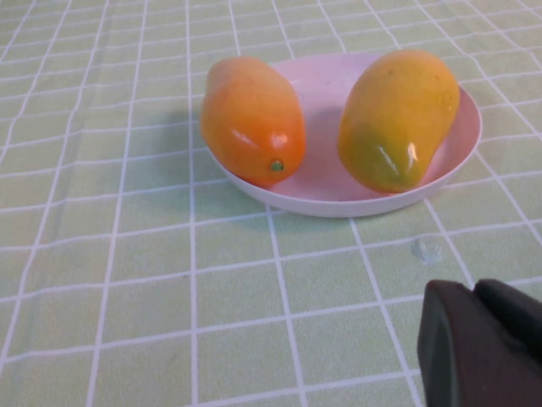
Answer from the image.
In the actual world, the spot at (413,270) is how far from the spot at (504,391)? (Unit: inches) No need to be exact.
Roughly 8 in
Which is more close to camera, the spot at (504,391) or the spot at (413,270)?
The spot at (504,391)
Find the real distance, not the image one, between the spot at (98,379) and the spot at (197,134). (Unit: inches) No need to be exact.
Roughly 8 in
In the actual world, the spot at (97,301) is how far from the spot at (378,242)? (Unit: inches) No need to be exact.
Roughly 6 in
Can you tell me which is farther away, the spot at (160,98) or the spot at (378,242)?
The spot at (160,98)
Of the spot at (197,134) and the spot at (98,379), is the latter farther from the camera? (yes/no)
No
